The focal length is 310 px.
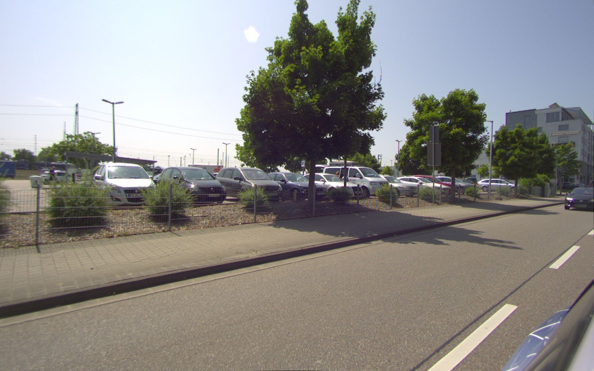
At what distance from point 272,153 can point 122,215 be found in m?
4.92

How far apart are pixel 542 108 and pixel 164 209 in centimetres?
9921

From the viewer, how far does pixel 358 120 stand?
491 inches

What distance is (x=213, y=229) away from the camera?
25.8 feet

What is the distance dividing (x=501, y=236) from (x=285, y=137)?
7280 millimetres

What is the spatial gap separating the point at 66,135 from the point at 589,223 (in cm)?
4891

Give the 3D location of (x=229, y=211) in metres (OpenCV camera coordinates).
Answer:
(-2.06, 0.93, 9.96)

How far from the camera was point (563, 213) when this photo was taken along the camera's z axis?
15270 mm

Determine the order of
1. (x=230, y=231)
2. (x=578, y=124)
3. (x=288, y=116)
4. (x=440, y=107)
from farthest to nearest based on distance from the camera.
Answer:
(x=578, y=124), (x=440, y=107), (x=288, y=116), (x=230, y=231)

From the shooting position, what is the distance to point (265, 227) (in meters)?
8.36

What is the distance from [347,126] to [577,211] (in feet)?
47.1

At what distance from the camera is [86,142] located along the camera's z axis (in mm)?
38606

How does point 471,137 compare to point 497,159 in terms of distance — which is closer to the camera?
point 471,137

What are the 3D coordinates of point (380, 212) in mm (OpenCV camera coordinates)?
(3597, 1200, 12589)

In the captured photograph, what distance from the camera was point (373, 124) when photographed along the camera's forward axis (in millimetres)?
13288

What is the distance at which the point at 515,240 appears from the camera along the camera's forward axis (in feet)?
26.1

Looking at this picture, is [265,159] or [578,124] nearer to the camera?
[265,159]

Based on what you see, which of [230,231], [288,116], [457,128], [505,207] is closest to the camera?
[230,231]

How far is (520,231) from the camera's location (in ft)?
31.3

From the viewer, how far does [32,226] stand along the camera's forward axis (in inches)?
266

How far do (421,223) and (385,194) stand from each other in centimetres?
547

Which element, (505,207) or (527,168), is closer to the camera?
(505,207)

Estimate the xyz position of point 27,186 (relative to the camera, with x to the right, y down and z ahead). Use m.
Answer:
(-23.39, 0.41, 27.05)
